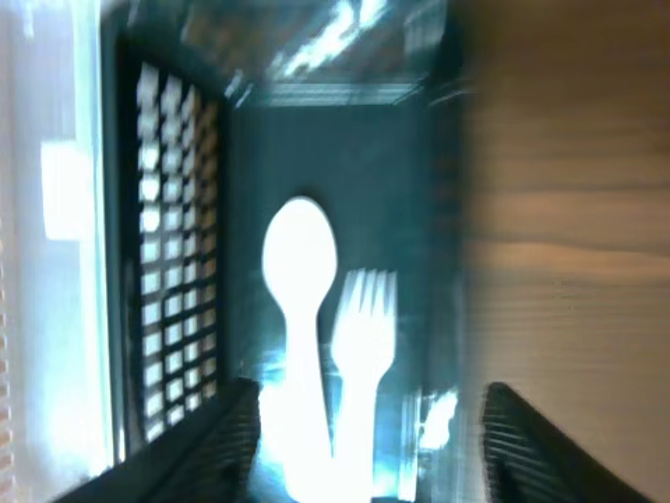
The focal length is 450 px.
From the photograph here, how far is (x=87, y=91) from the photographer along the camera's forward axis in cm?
25.2

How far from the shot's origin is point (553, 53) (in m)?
0.213

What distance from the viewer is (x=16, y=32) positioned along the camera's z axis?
25.3 cm

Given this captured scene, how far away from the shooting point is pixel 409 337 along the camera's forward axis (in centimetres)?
23.4

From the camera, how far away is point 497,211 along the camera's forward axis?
22.4cm

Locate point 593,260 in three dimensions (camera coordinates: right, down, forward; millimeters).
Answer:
(131, 5, 219)

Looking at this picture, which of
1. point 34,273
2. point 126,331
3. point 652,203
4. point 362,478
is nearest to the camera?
point 126,331

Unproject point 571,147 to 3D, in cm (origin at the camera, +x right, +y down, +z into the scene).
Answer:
(11.8, -5.2, 21.6)

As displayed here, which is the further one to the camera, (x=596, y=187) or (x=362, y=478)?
(x=362, y=478)

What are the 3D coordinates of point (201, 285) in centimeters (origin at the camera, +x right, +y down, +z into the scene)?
(-6.3, 1.6, 22.1)

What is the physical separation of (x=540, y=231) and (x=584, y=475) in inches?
7.17

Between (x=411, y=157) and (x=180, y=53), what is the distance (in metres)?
0.114

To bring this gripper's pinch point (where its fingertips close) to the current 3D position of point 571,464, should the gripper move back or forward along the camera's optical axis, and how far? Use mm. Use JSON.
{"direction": "back", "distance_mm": 33}

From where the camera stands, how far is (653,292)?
0.215 m

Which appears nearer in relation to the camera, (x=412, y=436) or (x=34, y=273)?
(x=412, y=436)

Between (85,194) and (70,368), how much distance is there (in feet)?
0.325

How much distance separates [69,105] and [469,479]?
0.974 feet

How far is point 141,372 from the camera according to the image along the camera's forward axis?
0.587ft

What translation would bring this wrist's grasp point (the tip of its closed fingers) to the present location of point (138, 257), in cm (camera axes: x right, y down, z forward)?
(-8.0, -3.2, 8.0)

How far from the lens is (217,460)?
7.7cm

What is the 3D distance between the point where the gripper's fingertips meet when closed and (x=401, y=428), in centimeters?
15.9

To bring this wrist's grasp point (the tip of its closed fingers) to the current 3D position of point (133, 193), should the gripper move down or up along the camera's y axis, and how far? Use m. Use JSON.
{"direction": "up", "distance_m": 0.056}

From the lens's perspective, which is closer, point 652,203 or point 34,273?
point 652,203

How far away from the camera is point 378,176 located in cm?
23.1

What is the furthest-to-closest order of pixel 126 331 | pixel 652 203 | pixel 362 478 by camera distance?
pixel 362 478 > pixel 652 203 > pixel 126 331

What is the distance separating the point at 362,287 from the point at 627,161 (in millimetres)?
146
